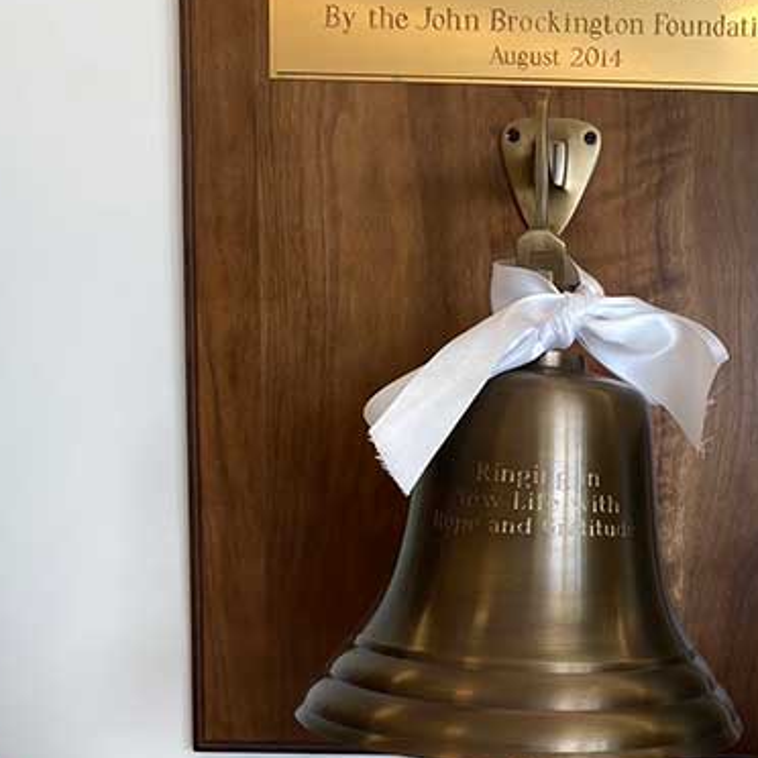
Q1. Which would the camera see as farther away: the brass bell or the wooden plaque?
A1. The wooden plaque is the farther one.

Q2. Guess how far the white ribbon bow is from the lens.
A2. Approximately 84.8cm.

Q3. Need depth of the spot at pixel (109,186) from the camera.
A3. The spot at pixel (109,186) sits about 100.8cm away.

